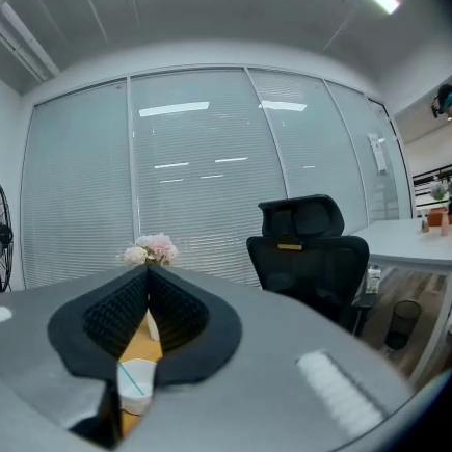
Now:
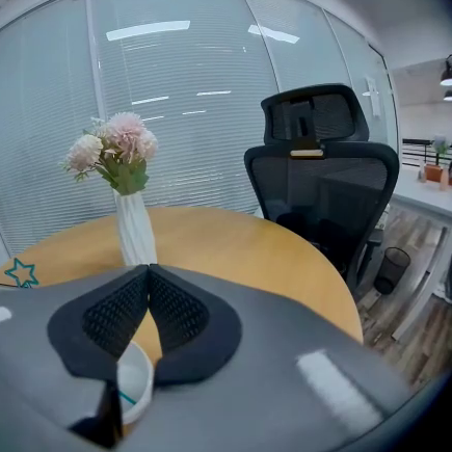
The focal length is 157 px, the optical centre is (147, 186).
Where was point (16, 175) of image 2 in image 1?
[52, 229]
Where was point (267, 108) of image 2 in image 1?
[264, 209]
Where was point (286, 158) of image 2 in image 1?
[276, 248]
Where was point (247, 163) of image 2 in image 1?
[249, 248]
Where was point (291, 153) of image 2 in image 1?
[278, 246]
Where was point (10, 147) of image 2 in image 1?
[52, 204]
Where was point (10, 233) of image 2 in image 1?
[33, 276]
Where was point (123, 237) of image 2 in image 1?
hidden
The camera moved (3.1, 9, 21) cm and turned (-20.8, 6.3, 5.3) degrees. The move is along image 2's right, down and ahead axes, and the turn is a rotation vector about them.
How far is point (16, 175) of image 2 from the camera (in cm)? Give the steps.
Match in image 1: (52, 229)
Lens distortion: too large to triangulate
Depth by eye ~ 92.0 cm
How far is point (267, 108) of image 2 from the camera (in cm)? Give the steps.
Match in image 1: (264, 209)
Lens distortion: too large to triangulate
Depth by eye ~ 41.8 cm
